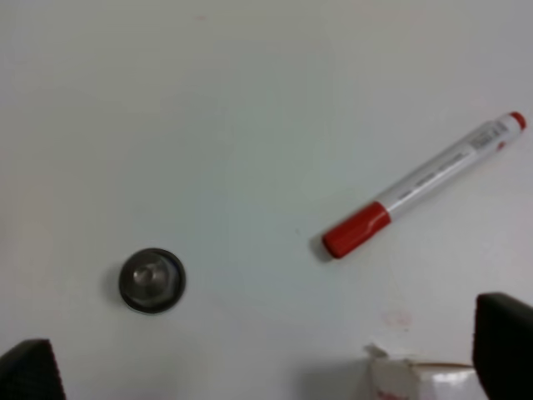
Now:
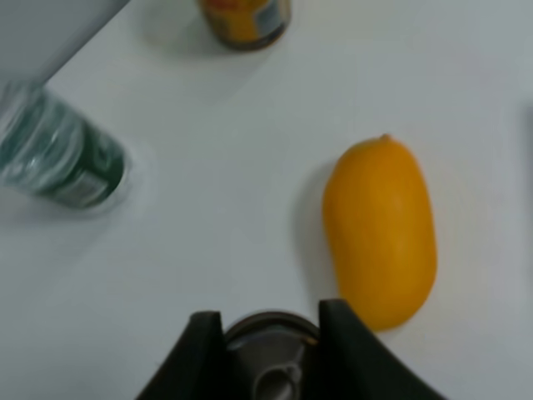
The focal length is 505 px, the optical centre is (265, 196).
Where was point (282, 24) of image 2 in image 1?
out of view
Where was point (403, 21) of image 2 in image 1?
[135, 220]
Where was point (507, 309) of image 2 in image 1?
out of view
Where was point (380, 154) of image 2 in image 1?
out of view
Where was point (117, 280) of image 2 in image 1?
out of view
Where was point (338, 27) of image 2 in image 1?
[47, 226]
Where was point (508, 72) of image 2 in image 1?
[261, 298]
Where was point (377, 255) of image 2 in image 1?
out of view
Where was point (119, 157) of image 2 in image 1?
out of view
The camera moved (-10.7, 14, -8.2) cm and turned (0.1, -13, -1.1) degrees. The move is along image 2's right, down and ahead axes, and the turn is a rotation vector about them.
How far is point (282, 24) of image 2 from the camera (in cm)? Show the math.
Match in image 1: out of view, so can't triangulate
Depth by eye: about 38.0 cm
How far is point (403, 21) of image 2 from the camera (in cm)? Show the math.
Match in image 1: (135, 220)
Lens distortion: small
Without the rotation = (135, 220) rotated by (-0.1, 13, 1.1) degrees = (252, 219)
Disparity in y = 219 - 21 = 198 px
Pixels from centre = 219 - 196 = 23 px
Depth = (focal length * move down - pixels from centre * move ahead) / disparity = (505 * 14 - 23 * (-8.2)) / 198 = (7070 - (-188.6)) / 198 = 7258.6 / 198 = 36.7 cm
